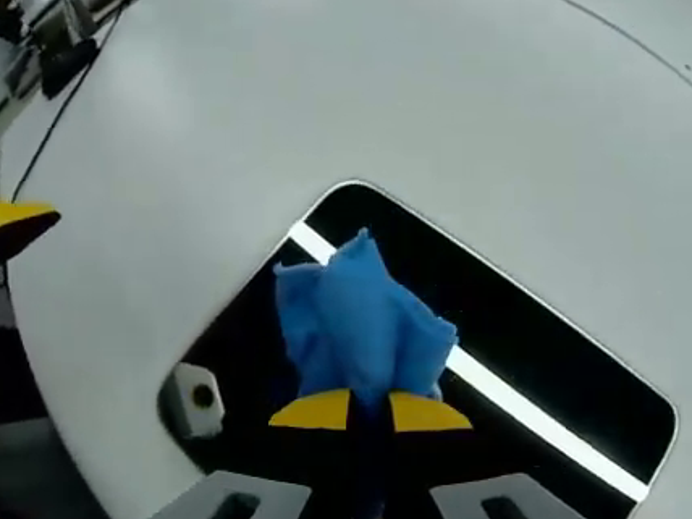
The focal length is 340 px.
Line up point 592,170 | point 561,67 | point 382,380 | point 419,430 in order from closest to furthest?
point 419,430 → point 382,380 → point 592,170 → point 561,67

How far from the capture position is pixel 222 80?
0.224 meters

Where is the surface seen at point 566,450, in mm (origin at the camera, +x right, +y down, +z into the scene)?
(98, 88, 113)

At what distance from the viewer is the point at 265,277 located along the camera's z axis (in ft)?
0.524

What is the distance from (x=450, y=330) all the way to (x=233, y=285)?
10.5 cm

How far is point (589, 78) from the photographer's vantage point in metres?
0.187

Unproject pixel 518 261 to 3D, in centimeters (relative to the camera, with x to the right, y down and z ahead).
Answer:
(8.4, 0.2, 15.2)

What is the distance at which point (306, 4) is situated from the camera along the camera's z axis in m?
0.252

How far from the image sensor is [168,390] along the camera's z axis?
0.479ft

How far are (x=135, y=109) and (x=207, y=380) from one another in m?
0.234

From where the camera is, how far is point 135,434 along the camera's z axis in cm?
14.4

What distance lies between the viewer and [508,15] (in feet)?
0.723

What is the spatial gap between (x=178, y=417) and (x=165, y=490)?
48 mm

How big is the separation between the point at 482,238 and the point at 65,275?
27.0cm

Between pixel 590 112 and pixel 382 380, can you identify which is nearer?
pixel 382 380

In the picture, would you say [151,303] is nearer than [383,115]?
Yes

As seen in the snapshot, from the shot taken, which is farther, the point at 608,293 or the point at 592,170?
the point at 592,170

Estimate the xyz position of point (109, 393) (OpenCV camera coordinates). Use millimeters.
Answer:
(-138, 80, 153)

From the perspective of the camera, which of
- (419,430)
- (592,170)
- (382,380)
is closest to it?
(419,430)

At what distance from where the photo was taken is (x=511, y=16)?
0.219 meters

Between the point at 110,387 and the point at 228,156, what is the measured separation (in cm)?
15.8

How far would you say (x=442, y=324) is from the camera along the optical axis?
0.410 ft

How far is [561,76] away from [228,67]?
0.847ft
